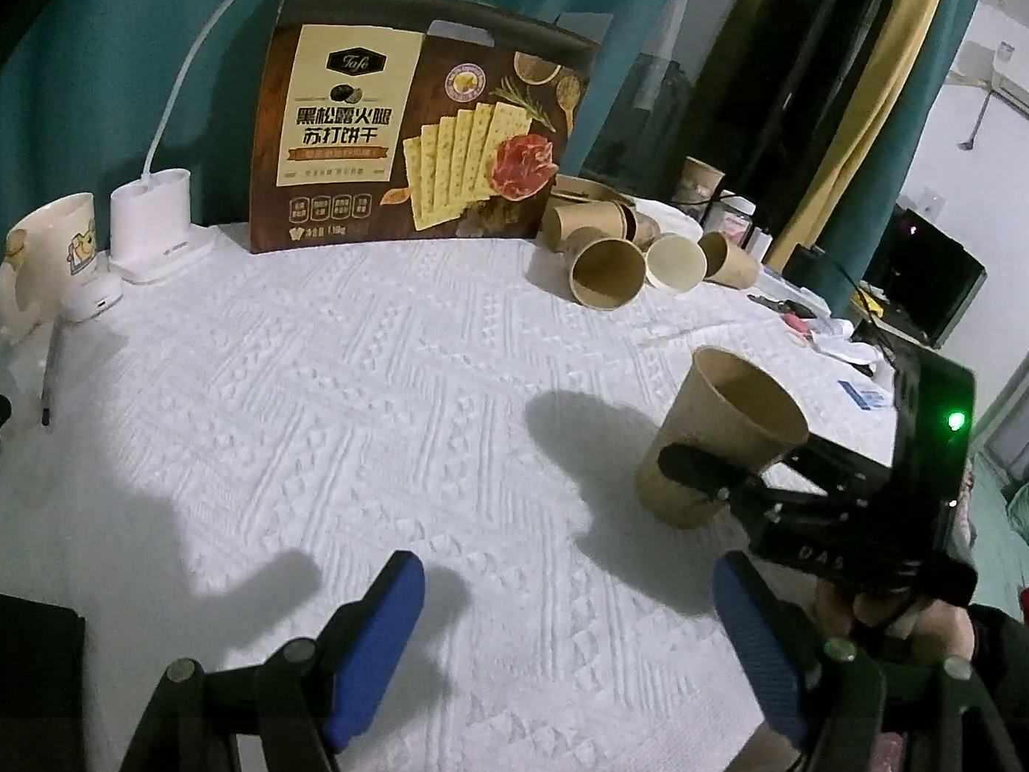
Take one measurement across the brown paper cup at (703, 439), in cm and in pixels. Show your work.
Physical size ≈ 6.0 cm
Edge pixels: (663, 420), (766, 470)
Size in pixels = √((766 - 663)² + (470 - 420)²) = 114 px
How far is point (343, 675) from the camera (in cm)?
6.6
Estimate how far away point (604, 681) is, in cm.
17.7
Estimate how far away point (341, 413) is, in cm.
23.3
